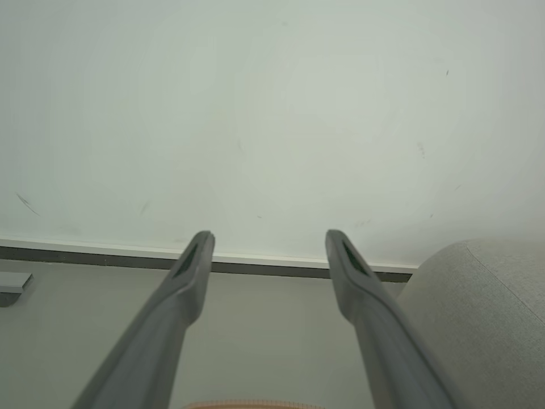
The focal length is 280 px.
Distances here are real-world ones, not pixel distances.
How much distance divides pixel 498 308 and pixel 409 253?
1.415 feet

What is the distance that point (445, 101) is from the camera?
24.63 inches

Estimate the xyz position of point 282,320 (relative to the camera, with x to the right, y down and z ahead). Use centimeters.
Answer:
(2.5, 29.5, 69.2)

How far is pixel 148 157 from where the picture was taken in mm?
600

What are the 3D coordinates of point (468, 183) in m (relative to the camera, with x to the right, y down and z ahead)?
(0.523, -0.057, 0.749)

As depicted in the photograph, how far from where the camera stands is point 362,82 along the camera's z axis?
58.2 centimetres

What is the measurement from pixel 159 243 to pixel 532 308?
761 millimetres

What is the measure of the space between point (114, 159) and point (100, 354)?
1.340 ft

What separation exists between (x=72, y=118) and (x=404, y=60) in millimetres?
676

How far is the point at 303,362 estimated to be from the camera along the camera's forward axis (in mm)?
606

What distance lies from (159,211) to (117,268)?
0.22m

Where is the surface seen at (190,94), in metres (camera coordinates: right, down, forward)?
(-0.162, -0.218, 0.548)

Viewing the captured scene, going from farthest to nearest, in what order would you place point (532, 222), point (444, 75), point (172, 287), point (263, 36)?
1. point (532, 222)
2. point (444, 75)
3. point (263, 36)
4. point (172, 287)

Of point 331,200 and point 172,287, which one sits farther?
point 331,200

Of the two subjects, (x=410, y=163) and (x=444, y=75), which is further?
(x=410, y=163)

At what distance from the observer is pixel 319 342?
66.1 centimetres

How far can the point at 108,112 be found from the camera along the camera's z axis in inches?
21.32

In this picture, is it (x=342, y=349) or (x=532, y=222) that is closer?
(x=342, y=349)

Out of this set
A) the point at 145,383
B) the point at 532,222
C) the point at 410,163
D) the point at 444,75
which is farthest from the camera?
the point at 532,222

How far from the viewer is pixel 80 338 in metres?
0.55

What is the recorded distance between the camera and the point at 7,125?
525 millimetres

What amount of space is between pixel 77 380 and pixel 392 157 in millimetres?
814

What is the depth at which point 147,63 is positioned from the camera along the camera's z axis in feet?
1.68
